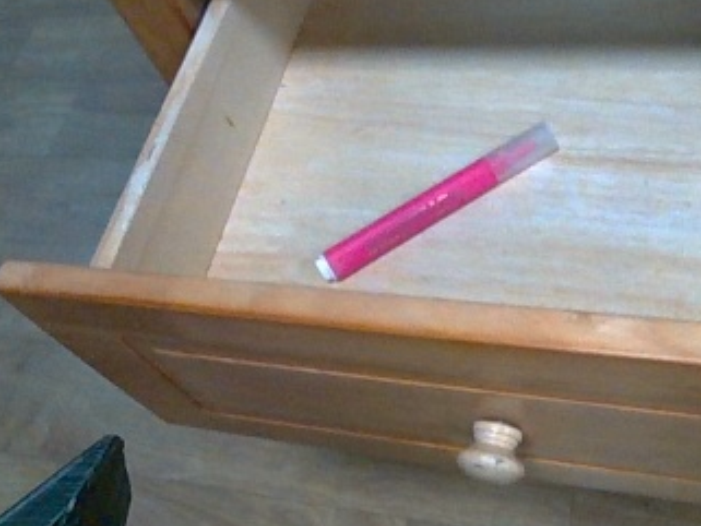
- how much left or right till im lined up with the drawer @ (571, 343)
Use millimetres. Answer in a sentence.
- That's 43 millimetres right.
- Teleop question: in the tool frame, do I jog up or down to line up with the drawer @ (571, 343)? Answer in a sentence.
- You'd move down.
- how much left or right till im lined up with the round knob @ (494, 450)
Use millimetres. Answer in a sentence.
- That's 27 millimetres right.
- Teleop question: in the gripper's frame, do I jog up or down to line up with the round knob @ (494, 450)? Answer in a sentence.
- Move down.
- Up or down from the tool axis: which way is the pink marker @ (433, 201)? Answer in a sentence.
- Shift down.
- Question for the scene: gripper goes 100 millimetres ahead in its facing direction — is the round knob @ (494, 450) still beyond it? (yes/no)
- Yes.
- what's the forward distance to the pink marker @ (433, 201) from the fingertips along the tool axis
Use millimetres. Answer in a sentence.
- That'd be 291 millimetres.
